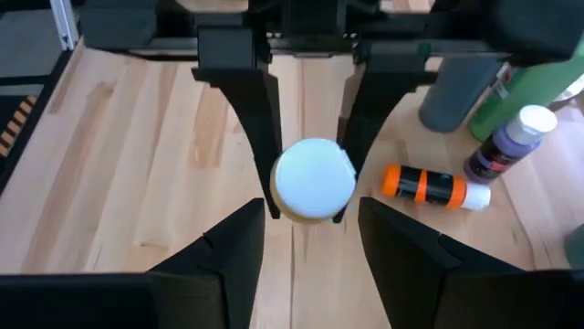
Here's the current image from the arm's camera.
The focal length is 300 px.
From the camera's view, is it false that the orange bottle at (429,185) is to the right of the gripper?
A: no B: yes
Answer: A: no
If I stand where the camera is, which way do I move my hand to go from the purple bottle at (505,146) to the white cap at (315,178), left or right?
A: right B: left
Answer: B: left
Is `depth(the purple bottle at (505,146)) - depth(the white cap at (315,178))` negative or positive?
A: negative B: positive
Answer: B: positive
Taking the gripper as zero, is the orange bottle at (429,185)'s sideways error toward the camera's left or right?
A: right B: left
Answer: A: right
To slide the white cap at (315,178) away from the purple bottle at (505,146), which way do I push it, right or left, from the camera's view?
A: left B: right
Answer: A: left
